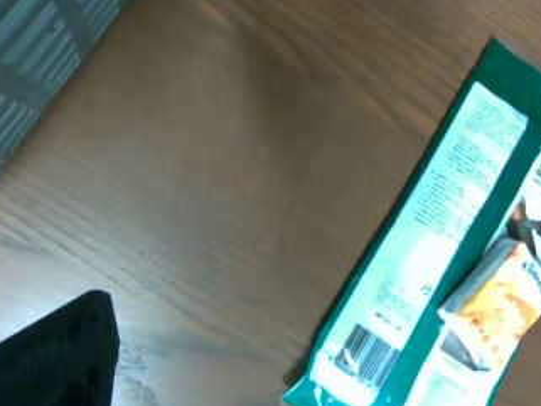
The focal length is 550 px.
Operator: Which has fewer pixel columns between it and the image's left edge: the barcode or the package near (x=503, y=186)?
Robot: The barcode
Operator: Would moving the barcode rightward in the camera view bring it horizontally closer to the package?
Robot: Yes
